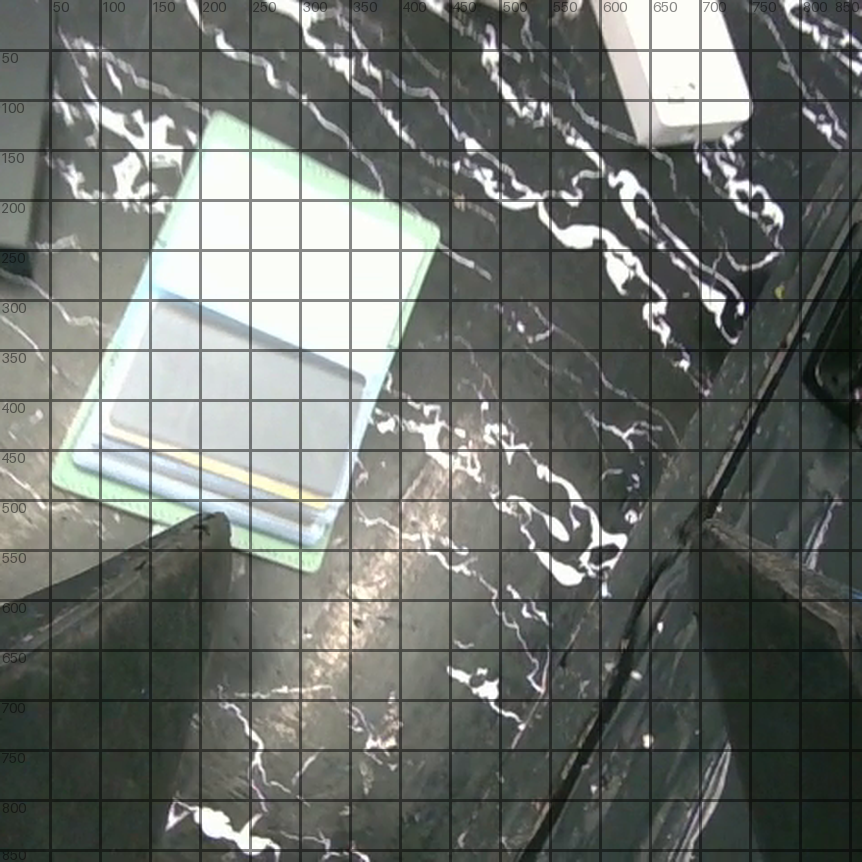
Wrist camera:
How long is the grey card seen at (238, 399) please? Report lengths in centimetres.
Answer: 8.5 cm
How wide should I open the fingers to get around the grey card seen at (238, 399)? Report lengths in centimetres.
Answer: 5.6 cm
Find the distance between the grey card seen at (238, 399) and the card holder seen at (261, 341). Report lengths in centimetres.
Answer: 2.6 cm
